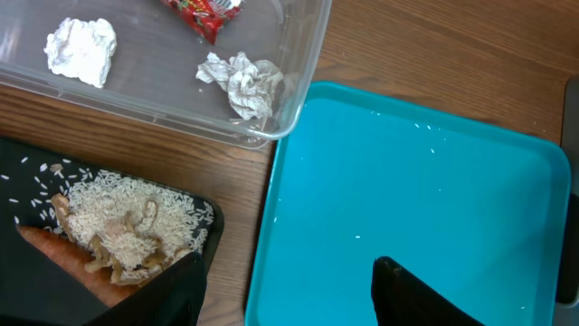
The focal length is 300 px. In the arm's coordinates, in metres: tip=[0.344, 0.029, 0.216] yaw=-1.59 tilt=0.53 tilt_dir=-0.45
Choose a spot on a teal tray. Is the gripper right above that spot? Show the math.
Teal tray: pixel (407, 182)
Spot straight below the gripper: (238, 199)
Gap right in the image ~ 0.202 m
Gap up in the image ~ 0.019 m
Image right, in the arm's axes = (cos(yaw), sin(yaw)) = (cos(-1.59), sin(-1.59)) = (-0.019, -1.000)
Image up, in the arm's axes = (-sin(yaw), cos(yaw)) = (1.000, -0.019)
Move = gap right * image right + gap up * image up = 0.202 * (-0.019, -1.000) + 0.019 * (1.000, -0.019) = (0.015, -0.202) m
Goal = tip + move = (0.344, 0.029) + (0.015, -0.202) = (0.359, -0.173) m
Length of the move = sqrt(0.015**2 + (-0.202)**2) = 0.203 m
Lined up (within 0.02 m)? 0.203 >= 0.02, so no
